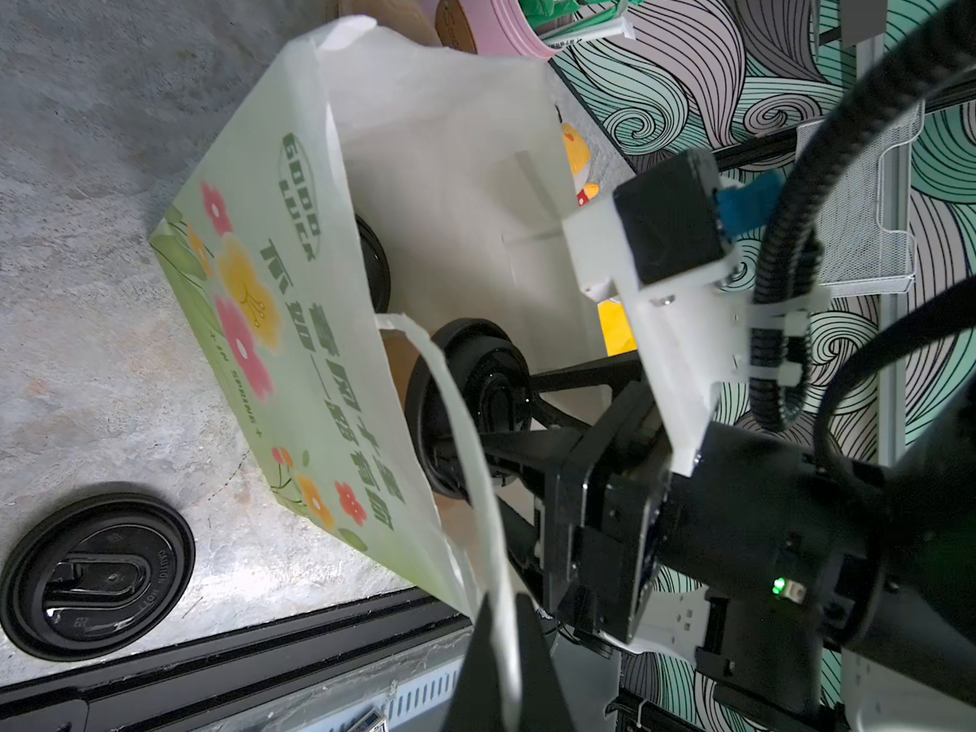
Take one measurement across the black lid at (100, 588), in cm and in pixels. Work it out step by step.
Real size ≈ 8.7 cm
Edges: (61, 509), (128, 643)
Apparent size = √((128 − 61)² + (643 − 509)²) = 150 px
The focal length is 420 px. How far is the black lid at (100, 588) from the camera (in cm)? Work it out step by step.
Distance from the camera = focal length × real size ÷ apparent size = 420 × 8.7 ÷ 150 = 24.4 cm
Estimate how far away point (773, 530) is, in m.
0.137
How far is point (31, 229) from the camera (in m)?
0.246
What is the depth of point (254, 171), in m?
0.142
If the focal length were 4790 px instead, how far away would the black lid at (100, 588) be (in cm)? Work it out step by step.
Distance from the camera = focal length × real size ÷ apparent size = 4790 × 8.7 ÷ 150 = 277.8 cm
